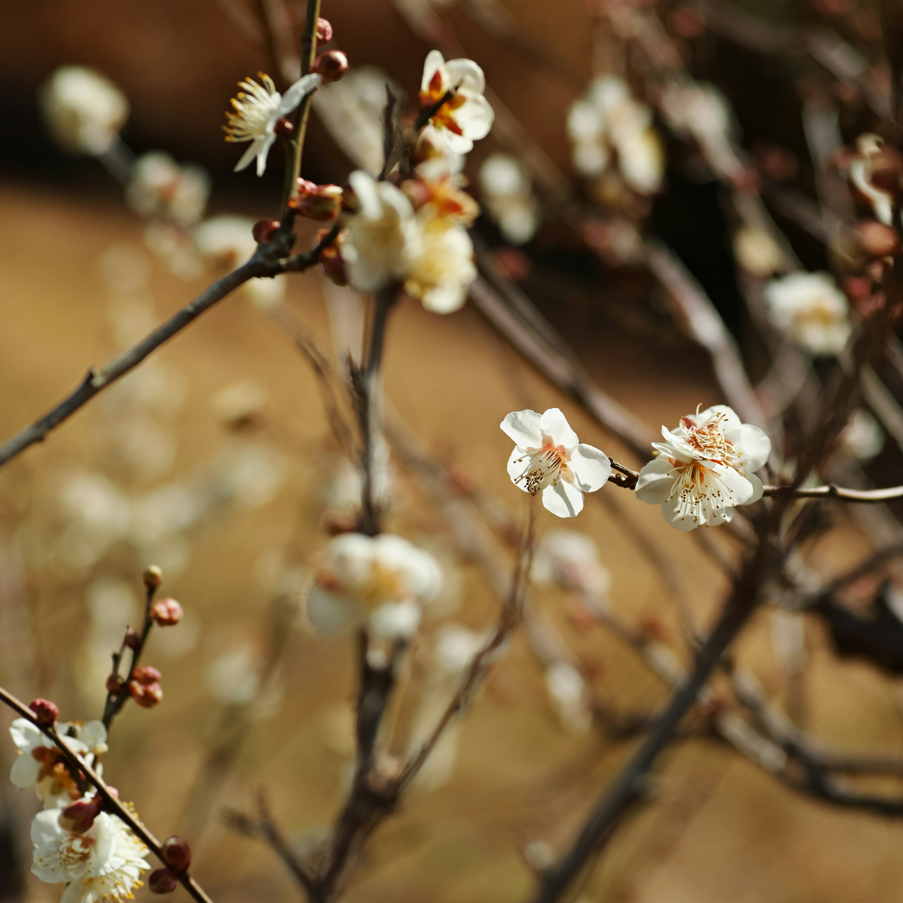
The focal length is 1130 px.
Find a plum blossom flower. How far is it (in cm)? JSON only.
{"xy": [705, 469], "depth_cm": 22.0}
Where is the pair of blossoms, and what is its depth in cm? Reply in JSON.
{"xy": [665, 480], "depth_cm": 21.9}
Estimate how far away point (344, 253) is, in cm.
21.3
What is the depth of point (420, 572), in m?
0.245
